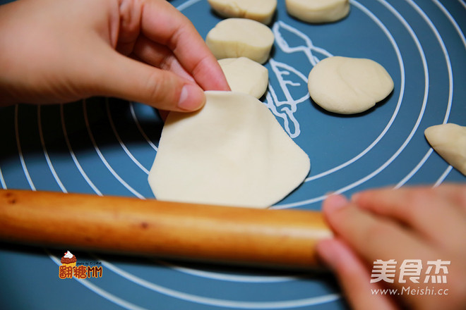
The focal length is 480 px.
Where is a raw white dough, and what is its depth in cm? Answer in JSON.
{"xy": [226, 154], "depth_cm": 27.4}
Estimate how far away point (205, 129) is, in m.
0.277
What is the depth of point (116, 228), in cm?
23.9
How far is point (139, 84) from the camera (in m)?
0.252
